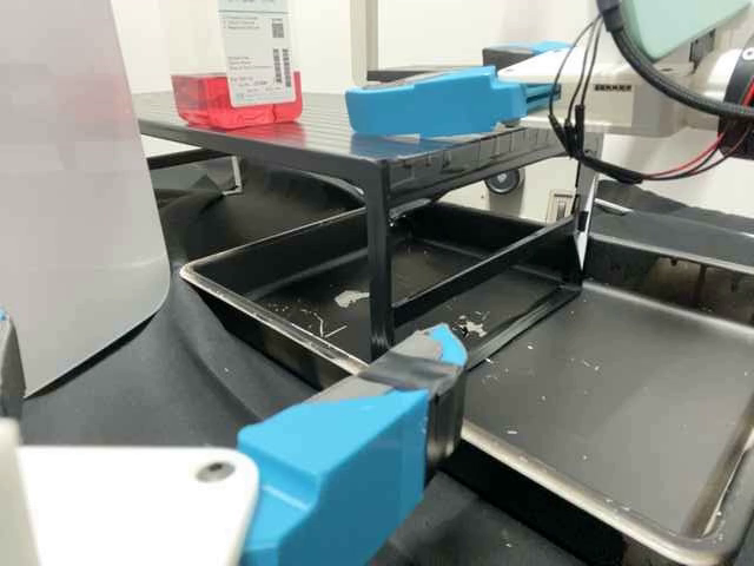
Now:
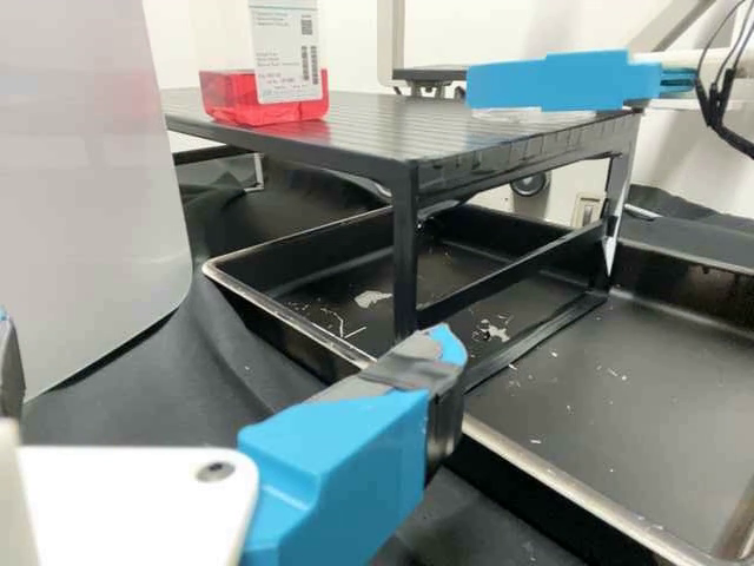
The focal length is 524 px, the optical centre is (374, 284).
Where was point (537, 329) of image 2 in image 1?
[514, 323]
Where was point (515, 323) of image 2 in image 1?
[492, 318]
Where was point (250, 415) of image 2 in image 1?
[230, 417]
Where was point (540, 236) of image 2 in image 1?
[512, 232]
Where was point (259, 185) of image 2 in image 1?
[238, 188]
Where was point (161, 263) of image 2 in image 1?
[138, 268]
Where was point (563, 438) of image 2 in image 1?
[538, 428]
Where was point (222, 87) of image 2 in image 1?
[194, 91]
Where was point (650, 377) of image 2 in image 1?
[622, 367]
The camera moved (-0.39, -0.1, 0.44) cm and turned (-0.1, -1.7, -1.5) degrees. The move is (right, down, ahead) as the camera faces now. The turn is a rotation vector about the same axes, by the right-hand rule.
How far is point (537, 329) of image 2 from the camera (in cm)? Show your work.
In image 1: (514, 323)
Lens distortion: small
Corrected for the turn = (514, 323) rotated by (0.1, 1.7, 1.5) degrees = (530, 326)
Shift in x = 530 - 537 = -7 px, too small to triangulate
Depth ≈ 36.6 cm
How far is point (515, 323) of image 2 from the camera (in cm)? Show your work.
In image 1: (492, 318)
Lens distortion: small
Corrected for the turn = (492, 318) rotated by (0.1, 1.7, 1.5) degrees = (508, 321)
Shift in x = 508 - 515 = -7 px, too small to triangulate
Depth ≈ 38.2 cm
